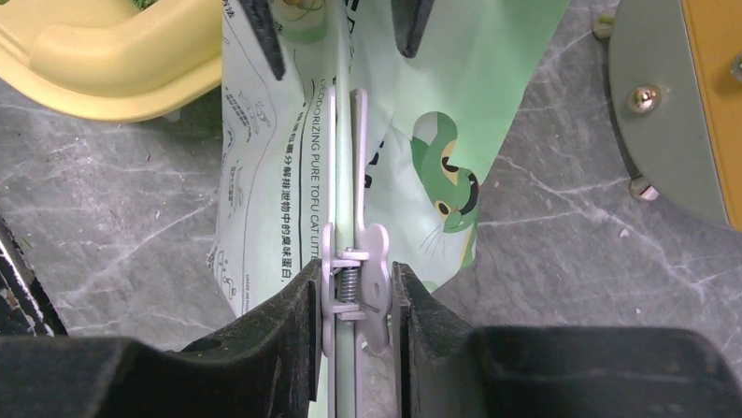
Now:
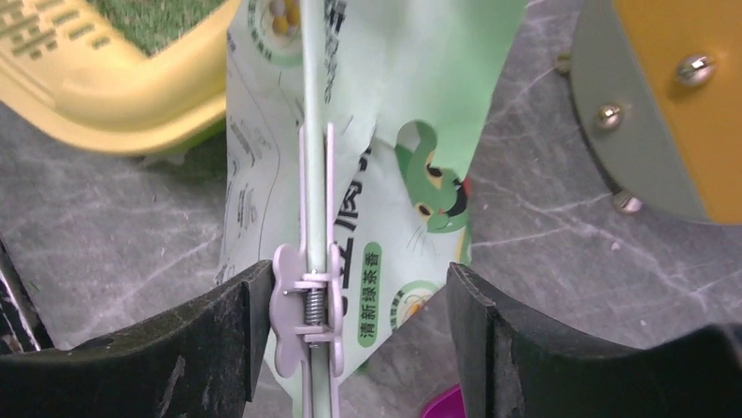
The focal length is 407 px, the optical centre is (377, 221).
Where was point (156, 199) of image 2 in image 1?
[150, 158]
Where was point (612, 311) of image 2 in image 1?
[610, 298]
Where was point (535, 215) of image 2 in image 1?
[546, 196]
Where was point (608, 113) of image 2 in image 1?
[644, 97]
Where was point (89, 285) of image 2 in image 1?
[83, 245]
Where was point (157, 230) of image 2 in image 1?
[152, 191]
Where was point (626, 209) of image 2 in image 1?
[642, 196]
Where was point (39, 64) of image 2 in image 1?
[8, 9]
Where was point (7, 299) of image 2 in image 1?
[1, 255]
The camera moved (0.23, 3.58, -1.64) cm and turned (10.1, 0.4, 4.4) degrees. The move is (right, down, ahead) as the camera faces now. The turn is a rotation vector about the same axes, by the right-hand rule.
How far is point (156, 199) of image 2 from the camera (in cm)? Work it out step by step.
In image 1: (150, 158)
Lens distortion: small
Without the rotation = (150, 158) rotated by (-10.1, -0.4, -4.4) degrees = (147, 248)
Parallax in y = 248 - 199 = 49 px
Pixels from centre = 248 - 221 = 27 px
Depth = (focal length * move down - pixels from centre * move ahead) / parallax = (407 * 3.58 - 27 * (-1.64)) / 49 = (1457.06 - (-44.28)) / 49 = 1501.34 / 49 = 30.6 cm
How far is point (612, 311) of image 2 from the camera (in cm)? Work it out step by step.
In image 1: (610, 298)
Lens distortion: small
Without the rotation = (610, 298) rotated by (-10.1, -0.4, -4.4) degrees = (625, 356)
Parallax in y = 356 - 311 = 45 px
Pixels from centre = 356 - 221 = 135 px
Depth = (focal length * move down - pixels from centre * move ahead) / parallax = (407 * 3.58 - 135 * (-1.64)) / 45 = (1457.06 - (-221.4)) / 45 = 1678.46 / 45 = 37.3 cm
